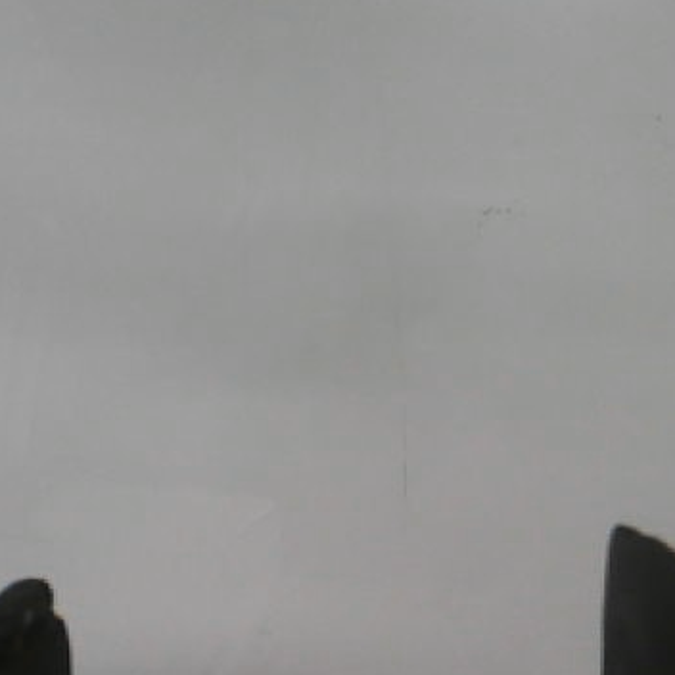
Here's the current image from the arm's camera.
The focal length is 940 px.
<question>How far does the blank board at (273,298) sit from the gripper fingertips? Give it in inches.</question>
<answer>8.0 inches.</answer>
